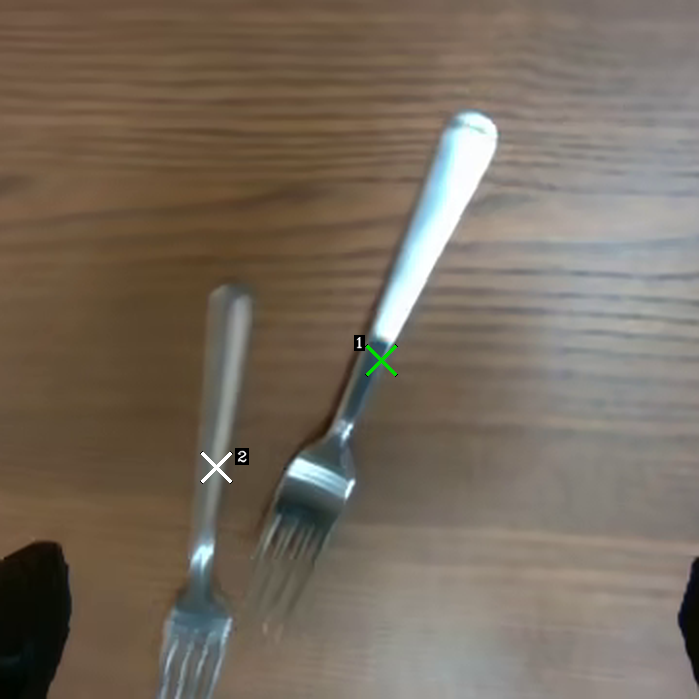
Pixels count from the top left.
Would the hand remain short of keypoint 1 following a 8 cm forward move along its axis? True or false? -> True.
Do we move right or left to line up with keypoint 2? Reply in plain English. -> From the hand's current position, keypoint 2 is to the left.
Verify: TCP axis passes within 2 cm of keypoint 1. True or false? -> False.
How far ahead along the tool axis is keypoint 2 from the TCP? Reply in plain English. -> The forward distance from the fingertips along the approach axis to keypoint 2 is 12.6 cm.
